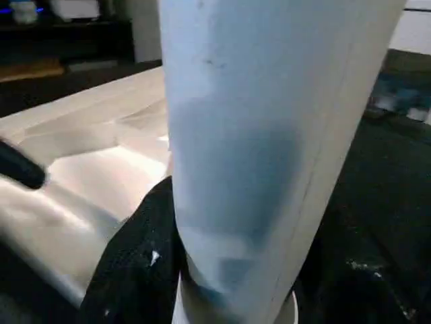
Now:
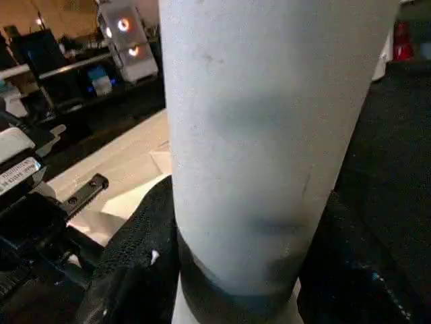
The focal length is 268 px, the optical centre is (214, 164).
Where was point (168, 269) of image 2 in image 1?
on the gripper
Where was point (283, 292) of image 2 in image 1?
on the gripper
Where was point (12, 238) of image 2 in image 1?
out of view
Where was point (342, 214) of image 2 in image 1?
on the gripper
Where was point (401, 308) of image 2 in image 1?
on the gripper
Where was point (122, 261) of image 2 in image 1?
on the gripper
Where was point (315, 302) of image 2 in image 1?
on the gripper
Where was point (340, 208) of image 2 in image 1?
on the gripper
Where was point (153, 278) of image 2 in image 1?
on the gripper
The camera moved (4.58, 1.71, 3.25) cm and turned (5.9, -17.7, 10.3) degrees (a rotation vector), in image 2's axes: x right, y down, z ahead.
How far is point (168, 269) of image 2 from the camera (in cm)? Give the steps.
Match in image 1: it moves with the camera, so can't triangulate
Depth ≈ 6.8 cm
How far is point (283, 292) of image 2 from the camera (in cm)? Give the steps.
Match in image 1: it moves with the camera, so can't triangulate
Depth ≈ 7.5 cm
